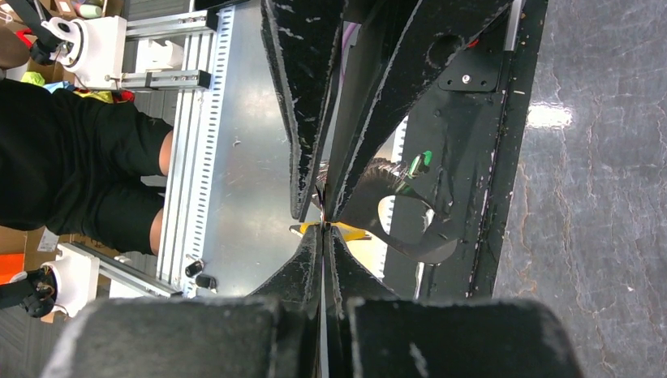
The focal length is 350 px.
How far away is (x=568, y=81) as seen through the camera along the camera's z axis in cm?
39.4

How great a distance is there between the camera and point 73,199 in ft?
2.827

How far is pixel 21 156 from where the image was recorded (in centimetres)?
78.1

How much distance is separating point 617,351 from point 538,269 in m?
0.106

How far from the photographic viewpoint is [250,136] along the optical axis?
0.605 metres

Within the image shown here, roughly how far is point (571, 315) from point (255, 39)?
23.92 inches

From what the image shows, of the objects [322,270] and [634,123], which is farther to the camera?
[634,123]

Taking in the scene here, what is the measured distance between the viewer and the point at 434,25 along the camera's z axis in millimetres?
76

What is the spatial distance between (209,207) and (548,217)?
0.538 metres

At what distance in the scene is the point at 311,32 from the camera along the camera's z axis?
77 mm

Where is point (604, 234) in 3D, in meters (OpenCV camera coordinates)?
(0.290, 0.049, 0.375)

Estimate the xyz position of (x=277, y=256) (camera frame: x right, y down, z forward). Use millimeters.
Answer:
(-93, 112, 574)

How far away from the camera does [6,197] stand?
78.9 centimetres

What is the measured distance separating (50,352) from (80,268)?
98.36 inches

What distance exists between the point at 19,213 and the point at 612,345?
1.161 meters

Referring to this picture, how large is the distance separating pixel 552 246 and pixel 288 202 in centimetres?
36.5

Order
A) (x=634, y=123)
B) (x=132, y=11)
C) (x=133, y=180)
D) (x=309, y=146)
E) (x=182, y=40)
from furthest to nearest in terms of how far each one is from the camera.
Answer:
(x=132, y=11)
(x=133, y=180)
(x=182, y=40)
(x=634, y=123)
(x=309, y=146)

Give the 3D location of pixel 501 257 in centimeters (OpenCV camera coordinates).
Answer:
(20.2, 8.2, 42.0)

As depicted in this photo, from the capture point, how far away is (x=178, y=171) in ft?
2.266

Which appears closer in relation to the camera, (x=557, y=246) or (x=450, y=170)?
(x=557, y=246)

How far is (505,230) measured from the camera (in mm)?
419

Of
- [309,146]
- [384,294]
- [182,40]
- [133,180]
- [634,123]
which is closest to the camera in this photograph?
[384,294]
